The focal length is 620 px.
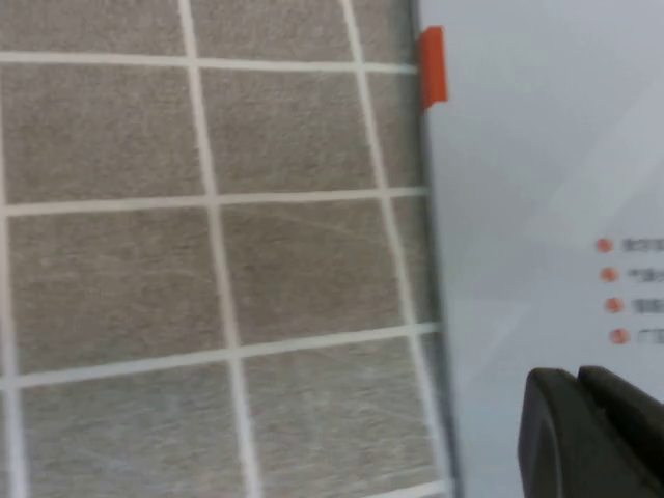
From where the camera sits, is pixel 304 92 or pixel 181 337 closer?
pixel 181 337

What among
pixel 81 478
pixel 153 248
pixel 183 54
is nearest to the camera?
pixel 81 478

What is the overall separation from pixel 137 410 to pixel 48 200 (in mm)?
61

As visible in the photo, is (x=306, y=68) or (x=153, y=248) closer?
(x=153, y=248)

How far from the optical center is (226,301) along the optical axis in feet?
0.571

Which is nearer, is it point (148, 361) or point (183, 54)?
point (148, 361)

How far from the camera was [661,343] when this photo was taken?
187 millimetres

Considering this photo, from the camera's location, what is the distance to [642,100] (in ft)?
0.701

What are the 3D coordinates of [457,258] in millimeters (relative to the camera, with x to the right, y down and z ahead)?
(40, 0, 196)

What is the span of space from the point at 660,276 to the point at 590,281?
0.81 inches

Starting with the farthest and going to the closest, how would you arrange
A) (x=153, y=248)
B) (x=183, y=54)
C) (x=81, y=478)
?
(x=183, y=54), (x=153, y=248), (x=81, y=478)

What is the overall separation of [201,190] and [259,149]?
2.3cm

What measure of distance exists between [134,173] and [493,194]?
0.364ft

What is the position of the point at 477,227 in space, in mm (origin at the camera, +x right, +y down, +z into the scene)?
(48, -10, 199)

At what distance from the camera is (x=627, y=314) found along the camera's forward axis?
190 mm

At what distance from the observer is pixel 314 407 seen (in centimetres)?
17.1

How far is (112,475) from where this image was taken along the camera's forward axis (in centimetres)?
15.3

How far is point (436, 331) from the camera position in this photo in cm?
18.9

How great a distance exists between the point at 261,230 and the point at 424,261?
5.2 cm

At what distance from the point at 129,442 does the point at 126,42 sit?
11.7cm

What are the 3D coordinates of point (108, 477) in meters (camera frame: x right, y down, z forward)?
(-0.053, 0.053, 0.152)

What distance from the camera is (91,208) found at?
172 millimetres

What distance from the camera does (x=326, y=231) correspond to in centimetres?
18.9
